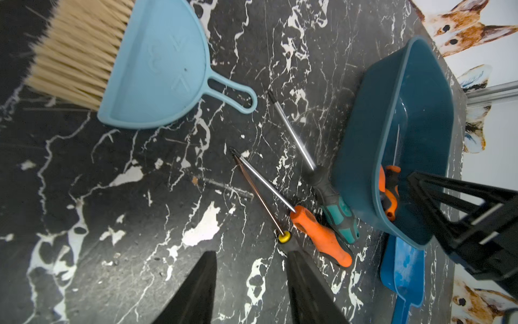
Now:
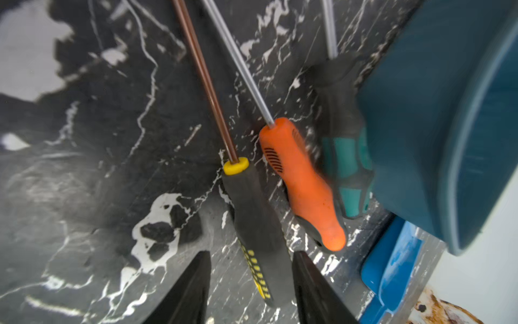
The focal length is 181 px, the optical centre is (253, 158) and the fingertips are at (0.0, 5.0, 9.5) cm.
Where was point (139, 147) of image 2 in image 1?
[244, 242]
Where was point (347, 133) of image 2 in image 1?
[332, 203]
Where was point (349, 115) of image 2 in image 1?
[330, 194]
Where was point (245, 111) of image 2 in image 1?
[281, 208]
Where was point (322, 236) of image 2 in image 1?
[337, 260]
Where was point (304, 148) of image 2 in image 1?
[313, 217]
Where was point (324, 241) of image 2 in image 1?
[340, 262]
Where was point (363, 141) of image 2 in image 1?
[342, 203]
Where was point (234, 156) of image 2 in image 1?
[280, 231]
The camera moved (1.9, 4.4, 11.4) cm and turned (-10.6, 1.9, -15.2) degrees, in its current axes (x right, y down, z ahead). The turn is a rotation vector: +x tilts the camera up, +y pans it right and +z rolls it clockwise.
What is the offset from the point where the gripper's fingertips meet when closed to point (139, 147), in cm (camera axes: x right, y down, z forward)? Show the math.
Match in image 1: (244, 242)
Lens distortion: small
With the camera's turn undone = (244, 242) rotated by (10.6, -1.9, 15.2) degrees = (223, 199)
Parallax in x = 223 − 139 = 84 px
Pixels from centre = 223 − 253 = -30 px
Depth = (focal length × move right − pixels from centre × move ahead) ÷ parallax = (181 × 1.9 − (-30) × 11.4) ÷ 84 = (343.9 − (-342)) ÷ 84 = 685.9 ÷ 84 = 8.2 cm
Right of the camera = (x − centre x) × depth ÷ focal length = (139 − 253) × 8.2 ÷ 181 = -5.2 cm
Down from the camera = (y − centre y) × depth ÷ focal length = (147 − 158) × 8.2 ÷ 181 = -0.5 cm
Offset = (right, down, depth) − fingertips = (-5.2, -0.5, 8.2) − (0.0, 5.0, 9.5) = (-5.2, -5.5, -1.3) cm
Is that point where the fingertips would close? no
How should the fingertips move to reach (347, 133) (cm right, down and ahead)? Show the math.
Match in image 1: (332, 203)
Lens distortion: small, but non-square pixels can throw off triangulation
Depth ≈ 10.5 cm
Right of the camera = (x − centre x) × depth ÷ focal length = (347 − 253) × 10.5 ÷ 181 = 5.5 cm
Down from the camera = (y − centre y) × depth ÷ focal length = (133 − 158) × 10.5 ÷ 181 = -1.5 cm
Offset = (right, down, depth) − fingertips = (5.5, -1.5, 10.5) − (0.0, 5.0, 9.5) = (5.5, -6.5, 1.0) cm
Is that point where the fingertips would close? no
